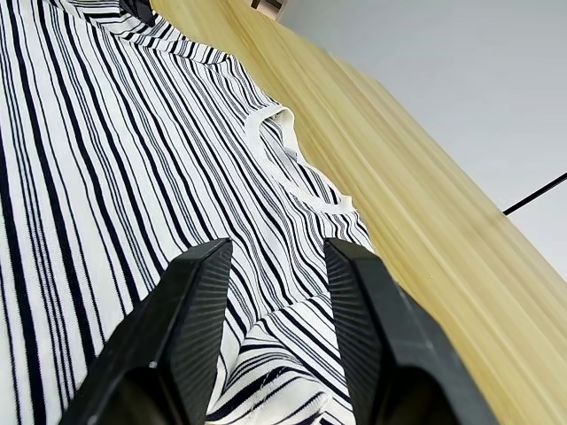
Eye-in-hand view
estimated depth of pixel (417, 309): 62 mm
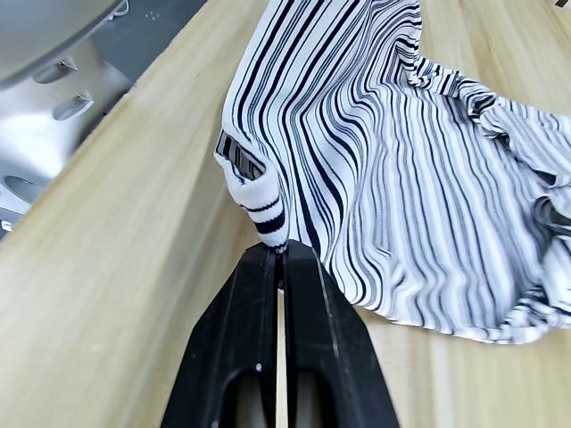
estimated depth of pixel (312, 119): 195 mm
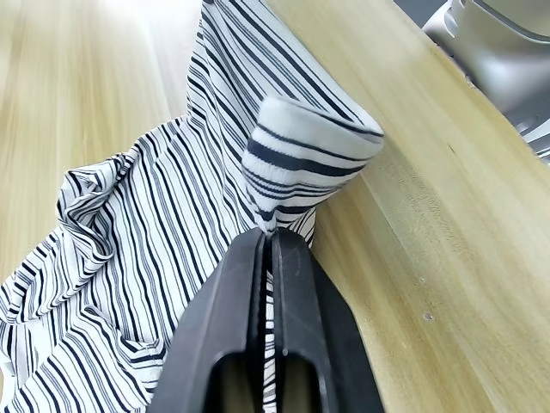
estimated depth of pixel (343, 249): 186 mm
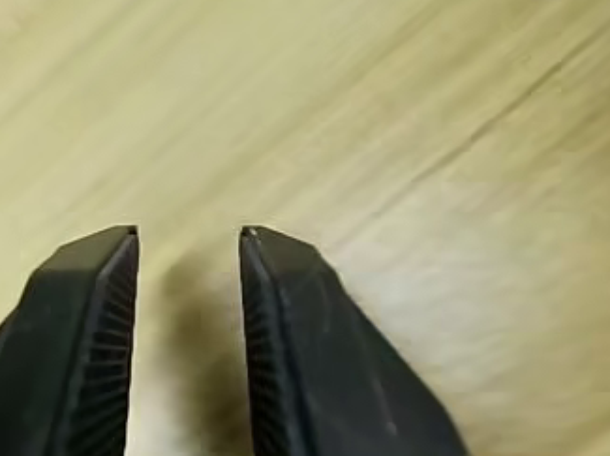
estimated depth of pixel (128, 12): 139 mm
